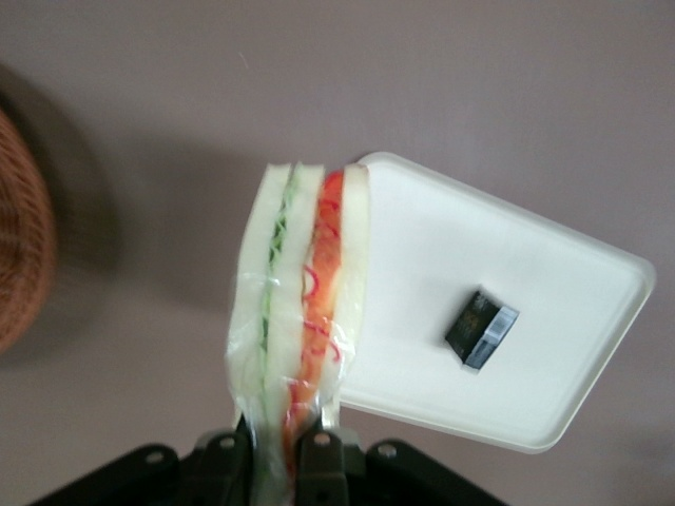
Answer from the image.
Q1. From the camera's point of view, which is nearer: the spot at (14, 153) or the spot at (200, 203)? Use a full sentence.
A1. Of the spot at (14, 153) and the spot at (200, 203), nearest the camera position is the spot at (14, 153).

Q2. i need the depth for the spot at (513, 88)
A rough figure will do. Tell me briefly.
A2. The spot at (513, 88) lies at roughly 40cm from the camera.

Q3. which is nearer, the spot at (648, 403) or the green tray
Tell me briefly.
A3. There isn't a green tray in this view.

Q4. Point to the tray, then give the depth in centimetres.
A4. (421, 253), 43cm

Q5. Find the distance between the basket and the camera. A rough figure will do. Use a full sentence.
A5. As far as I can tell, the basket is 35cm from the camera.

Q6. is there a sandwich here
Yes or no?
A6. yes

